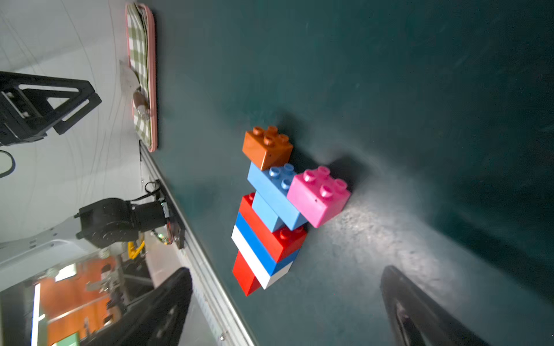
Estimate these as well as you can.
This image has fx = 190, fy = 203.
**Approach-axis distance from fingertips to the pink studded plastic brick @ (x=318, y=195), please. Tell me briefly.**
Around 4.7 centimeters to go.

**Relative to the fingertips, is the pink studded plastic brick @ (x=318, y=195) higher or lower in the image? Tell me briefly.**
In the image, the pink studded plastic brick @ (x=318, y=195) appears higher than the fingertips.

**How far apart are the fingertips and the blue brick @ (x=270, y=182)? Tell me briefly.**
Distance is 7.9 centimeters.

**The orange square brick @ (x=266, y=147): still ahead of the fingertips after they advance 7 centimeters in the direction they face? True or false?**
True

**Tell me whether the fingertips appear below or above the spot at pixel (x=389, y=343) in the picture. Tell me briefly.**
In the picture, the fingertips are above the spot at pixel (x=389, y=343).

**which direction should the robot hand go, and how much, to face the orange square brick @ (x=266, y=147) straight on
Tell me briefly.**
1.2 centimeters to the left and 3.2 centimeters up.

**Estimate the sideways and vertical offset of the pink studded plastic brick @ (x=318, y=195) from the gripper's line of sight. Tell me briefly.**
Shift it 2.5 centimeters to the right and 1.6 centimeters up.

